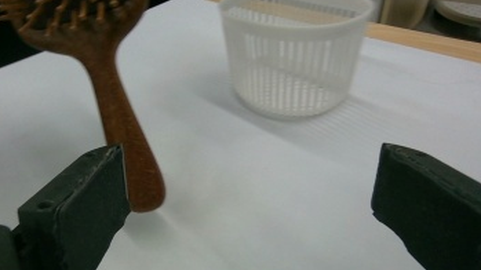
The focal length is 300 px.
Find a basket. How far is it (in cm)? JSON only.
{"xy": [280, 42], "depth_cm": 24.1}
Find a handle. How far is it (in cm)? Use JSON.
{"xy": [123, 130], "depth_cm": 18.5}
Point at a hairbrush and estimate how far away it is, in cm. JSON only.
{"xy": [72, 11], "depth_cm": 15.2}
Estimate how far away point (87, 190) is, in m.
0.07
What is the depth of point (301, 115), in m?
0.29
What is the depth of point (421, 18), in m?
1.66
